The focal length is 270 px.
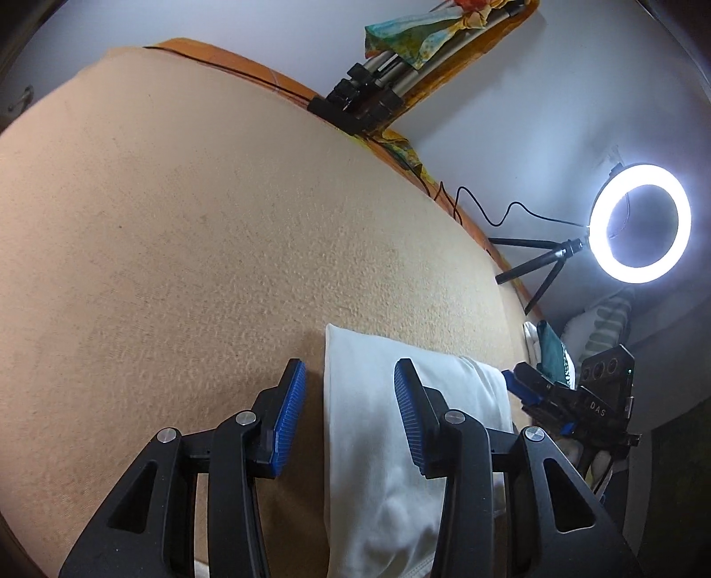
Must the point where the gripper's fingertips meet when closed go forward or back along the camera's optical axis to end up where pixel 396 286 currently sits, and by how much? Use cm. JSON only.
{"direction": "forward", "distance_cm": 7.5}

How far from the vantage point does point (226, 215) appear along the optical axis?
13.6cm

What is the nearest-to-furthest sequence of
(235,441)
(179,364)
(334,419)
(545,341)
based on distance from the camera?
(235,441), (179,364), (334,419), (545,341)

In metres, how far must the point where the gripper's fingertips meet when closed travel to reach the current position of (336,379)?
0.012

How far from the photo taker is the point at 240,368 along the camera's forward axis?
10.9cm

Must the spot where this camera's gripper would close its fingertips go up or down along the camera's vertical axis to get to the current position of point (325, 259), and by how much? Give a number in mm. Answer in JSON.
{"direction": "up", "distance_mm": 57}

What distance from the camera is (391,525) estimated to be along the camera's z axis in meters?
0.105

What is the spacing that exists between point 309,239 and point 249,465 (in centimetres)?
13.5

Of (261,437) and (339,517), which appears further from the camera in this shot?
(339,517)

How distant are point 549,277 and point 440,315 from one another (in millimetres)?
375

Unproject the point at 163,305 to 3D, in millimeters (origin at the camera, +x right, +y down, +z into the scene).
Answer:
(-80, 5, 97)

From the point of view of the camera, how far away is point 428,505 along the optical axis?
121 mm

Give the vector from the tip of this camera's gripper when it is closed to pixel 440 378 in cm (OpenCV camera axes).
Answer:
(6.3, 2.4, 4.7)

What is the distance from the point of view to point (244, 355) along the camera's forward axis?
11.3cm

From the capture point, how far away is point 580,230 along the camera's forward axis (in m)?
0.445

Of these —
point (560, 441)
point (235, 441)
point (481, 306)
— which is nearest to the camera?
point (235, 441)

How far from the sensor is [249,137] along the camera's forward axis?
173 mm

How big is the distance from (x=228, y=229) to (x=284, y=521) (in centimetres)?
14.8

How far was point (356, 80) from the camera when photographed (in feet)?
0.784

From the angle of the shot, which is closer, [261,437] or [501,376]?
[261,437]

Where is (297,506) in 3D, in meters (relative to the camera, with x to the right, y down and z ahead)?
(-0.024, 0.096, 0.094)

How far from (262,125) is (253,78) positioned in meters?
0.107

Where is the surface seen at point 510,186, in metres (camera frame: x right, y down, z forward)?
(0.286, -0.193, 0.401)

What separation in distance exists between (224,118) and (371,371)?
213mm

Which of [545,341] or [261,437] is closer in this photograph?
[261,437]

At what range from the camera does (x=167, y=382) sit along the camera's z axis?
0.283ft

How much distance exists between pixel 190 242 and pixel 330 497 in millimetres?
140
